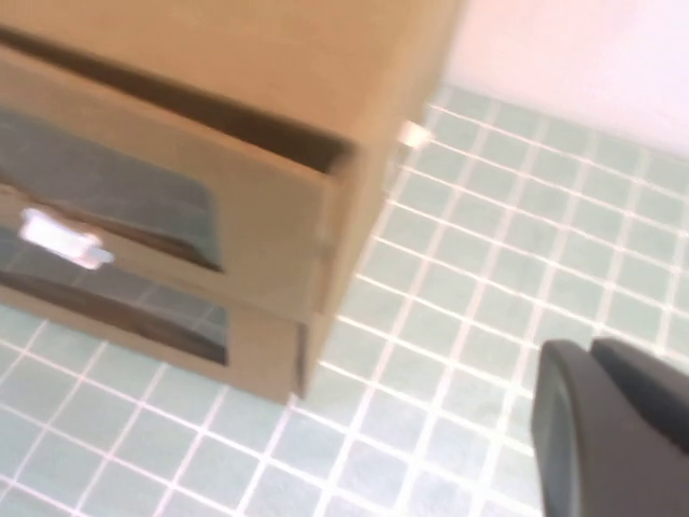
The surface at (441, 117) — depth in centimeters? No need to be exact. Roughly 63 centimetres.
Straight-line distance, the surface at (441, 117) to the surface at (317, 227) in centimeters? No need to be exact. The distance is about 41 centimetres.
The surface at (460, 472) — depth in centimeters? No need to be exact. 46 centimetres, roughly.
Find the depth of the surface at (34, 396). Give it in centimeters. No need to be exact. The surface at (34, 396) sits about 46 centimetres away.
